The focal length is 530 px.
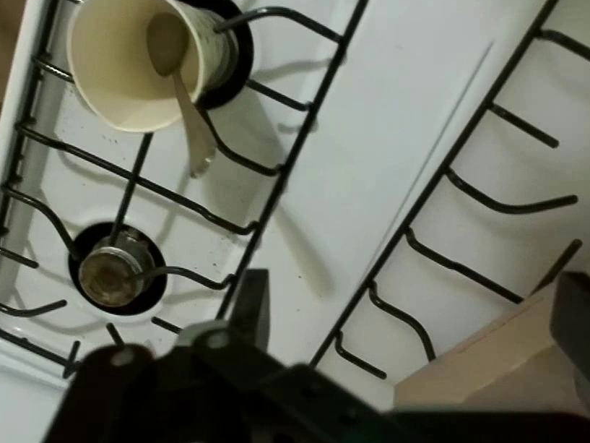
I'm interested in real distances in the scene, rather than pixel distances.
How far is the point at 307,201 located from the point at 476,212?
0.461 ft

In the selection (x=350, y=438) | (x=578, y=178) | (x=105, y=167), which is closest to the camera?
(x=350, y=438)

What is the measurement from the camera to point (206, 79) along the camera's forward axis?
346 mm

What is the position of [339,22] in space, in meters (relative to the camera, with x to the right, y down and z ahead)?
(0.035, -0.157, 0.420)

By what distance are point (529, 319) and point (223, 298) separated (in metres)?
0.275

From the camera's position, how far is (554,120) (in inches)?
15.17

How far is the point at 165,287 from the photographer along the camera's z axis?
0.527 m

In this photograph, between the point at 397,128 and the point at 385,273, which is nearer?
the point at 397,128

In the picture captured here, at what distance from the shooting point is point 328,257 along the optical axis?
0.470 metres

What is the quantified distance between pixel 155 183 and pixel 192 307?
0.128 meters

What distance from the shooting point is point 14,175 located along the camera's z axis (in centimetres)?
49.4

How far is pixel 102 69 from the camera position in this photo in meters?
0.358

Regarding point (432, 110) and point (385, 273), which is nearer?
point (432, 110)

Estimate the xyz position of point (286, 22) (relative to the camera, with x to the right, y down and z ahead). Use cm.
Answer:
(-0.7, -16.0, 43.1)

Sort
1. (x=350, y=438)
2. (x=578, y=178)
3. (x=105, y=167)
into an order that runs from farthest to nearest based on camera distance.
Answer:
(x=105, y=167)
(x=578, y=178)
(x=350, y=438)

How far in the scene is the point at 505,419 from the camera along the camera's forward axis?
0.301 feet

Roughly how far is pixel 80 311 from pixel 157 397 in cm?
48.3

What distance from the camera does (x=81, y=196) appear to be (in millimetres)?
509

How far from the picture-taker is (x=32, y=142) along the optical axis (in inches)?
19.24

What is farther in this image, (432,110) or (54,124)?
(54,124)

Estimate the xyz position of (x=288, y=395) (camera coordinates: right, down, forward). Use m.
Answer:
(-0.001, 0.030, 0.089)

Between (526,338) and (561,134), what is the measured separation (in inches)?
5.99

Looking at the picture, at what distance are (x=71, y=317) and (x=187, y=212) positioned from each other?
177 millimetres
